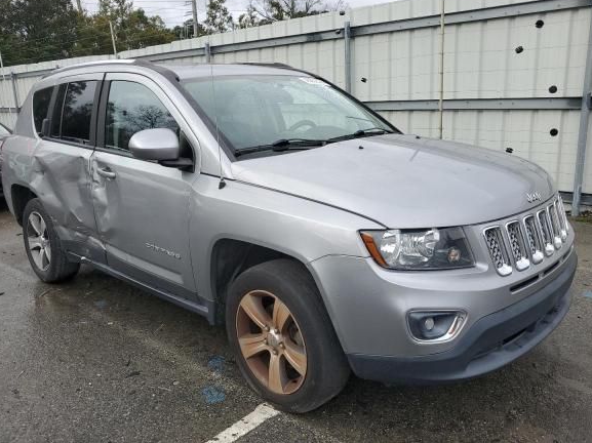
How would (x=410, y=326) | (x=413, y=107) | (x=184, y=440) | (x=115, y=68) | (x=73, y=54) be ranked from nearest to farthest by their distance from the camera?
(x=410, y=326), (x=184, y=440), (x=115, y=68), (x=413, y=107), (x=73, y=54)

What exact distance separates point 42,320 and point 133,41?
42218 millimetres

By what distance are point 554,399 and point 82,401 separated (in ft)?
8.45

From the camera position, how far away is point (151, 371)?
131 inches

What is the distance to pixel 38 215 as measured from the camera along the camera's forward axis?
474cm

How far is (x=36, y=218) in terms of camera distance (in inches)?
188

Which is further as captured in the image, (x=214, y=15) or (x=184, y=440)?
(x=214, y=15)

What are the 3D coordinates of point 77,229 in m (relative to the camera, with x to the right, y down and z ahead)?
(-1.64, 0.06, 4.11)

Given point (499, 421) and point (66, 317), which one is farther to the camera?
point (66, 317)

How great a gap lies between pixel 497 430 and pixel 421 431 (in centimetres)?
37

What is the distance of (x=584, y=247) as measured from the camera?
5.51 meters

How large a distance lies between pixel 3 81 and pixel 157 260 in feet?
53.9

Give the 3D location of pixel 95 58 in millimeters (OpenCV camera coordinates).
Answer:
(-5043, -4098, 13894)

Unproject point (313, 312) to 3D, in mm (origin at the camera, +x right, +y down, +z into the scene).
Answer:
(79, 413, 2463)

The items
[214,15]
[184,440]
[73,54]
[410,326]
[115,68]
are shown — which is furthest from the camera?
[214,15]

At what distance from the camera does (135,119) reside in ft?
11.7

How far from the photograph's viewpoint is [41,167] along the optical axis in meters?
4.40

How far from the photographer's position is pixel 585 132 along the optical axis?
20.6 feet

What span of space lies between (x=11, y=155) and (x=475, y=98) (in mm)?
5404

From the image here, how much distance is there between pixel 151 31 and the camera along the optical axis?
4688 cm

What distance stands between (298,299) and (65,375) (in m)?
1.75

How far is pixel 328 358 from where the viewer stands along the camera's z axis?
2.49 m

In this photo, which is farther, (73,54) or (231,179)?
(73,54)
